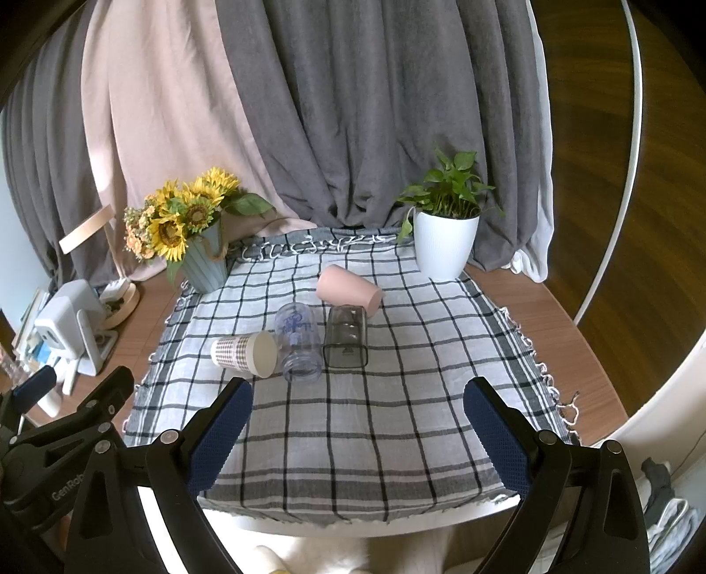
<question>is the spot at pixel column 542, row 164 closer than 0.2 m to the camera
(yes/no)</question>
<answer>no</answer>
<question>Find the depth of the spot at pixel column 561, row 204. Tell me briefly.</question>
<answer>It's roughly 0.446 m from the lens.</answer>
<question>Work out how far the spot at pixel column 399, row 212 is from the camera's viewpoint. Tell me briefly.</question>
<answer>Around 0.684 m.</answer>
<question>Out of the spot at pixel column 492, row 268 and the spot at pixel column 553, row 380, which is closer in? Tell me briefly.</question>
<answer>the spot at pixel column 553, row 380</answer>
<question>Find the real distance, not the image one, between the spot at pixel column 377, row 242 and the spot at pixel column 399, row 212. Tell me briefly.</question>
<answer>approx 0.100 m</answer>
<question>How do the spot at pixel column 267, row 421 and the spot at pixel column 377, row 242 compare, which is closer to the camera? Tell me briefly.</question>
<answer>The spot at pixel column 267, row 421 is closest.</answer>
